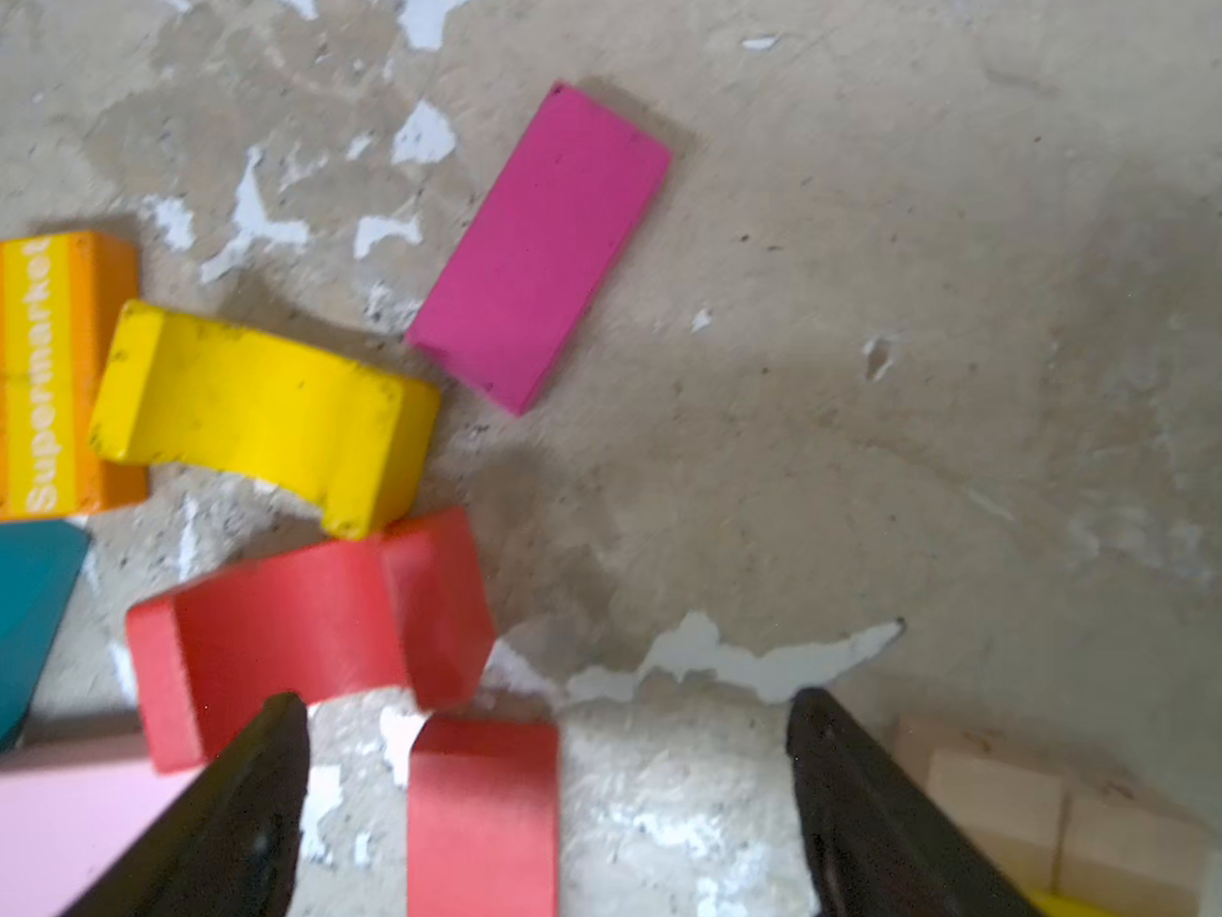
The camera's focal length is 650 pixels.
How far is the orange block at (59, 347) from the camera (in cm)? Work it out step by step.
Physical size: about 5.8 cm
Endpoints: (55, 234), (66, 516)
Size in pixels = sqrt((66 - 55)^2 + (516 - 234)^2) = 282 px
Distance = focal length * physical size / size in pixels = 650 * 5.8 / 282 = 13.4 cm
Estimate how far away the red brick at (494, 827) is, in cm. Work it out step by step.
Physical size: about 3.0 cm
Endpoints: (408, 826), (559, 829)
Size in pixels = sqrt((559 - 408)^2 + (829 - 826)^2) = 151 px
Distance = focal length * physical size / size in pixels = 650 * 3.0 / 151 = 12.9 cm
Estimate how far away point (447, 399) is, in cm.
14.6
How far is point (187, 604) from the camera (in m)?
0.12
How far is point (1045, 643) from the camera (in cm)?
13.3
